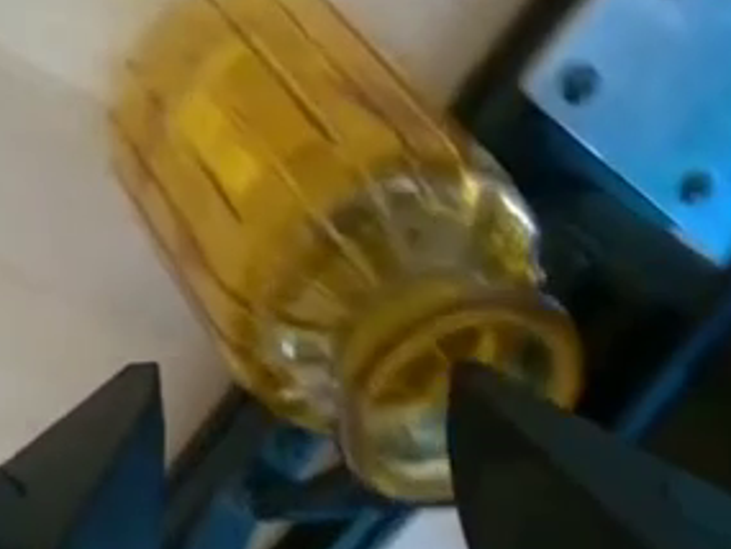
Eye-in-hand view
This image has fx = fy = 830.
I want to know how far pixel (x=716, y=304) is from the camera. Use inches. About 6.2 inches.
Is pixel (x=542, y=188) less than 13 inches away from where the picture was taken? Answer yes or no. Yes.
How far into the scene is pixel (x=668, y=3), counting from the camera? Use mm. About 197 millimetres.
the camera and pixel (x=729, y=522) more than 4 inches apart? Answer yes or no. No.
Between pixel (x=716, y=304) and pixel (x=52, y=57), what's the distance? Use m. About 0.139 metres.
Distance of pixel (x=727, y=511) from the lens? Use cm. About 7.3 centimetres.
